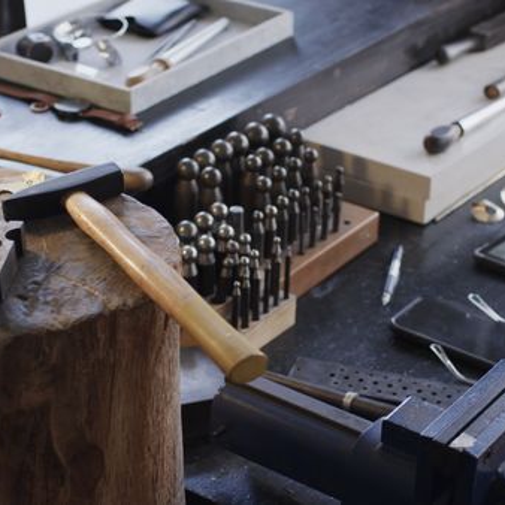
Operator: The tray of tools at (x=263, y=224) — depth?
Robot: 206 cm.
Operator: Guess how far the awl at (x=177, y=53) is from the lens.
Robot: 235 cm.
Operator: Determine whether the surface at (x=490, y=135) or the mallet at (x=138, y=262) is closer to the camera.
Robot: The mallet at (x=138, y=262).
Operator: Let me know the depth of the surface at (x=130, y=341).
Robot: 159 cm.
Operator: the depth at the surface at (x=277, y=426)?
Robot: 180 cm.
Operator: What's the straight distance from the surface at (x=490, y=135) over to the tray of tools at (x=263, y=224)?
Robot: 42 cm.
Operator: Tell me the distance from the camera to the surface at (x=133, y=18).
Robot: 245 cm.
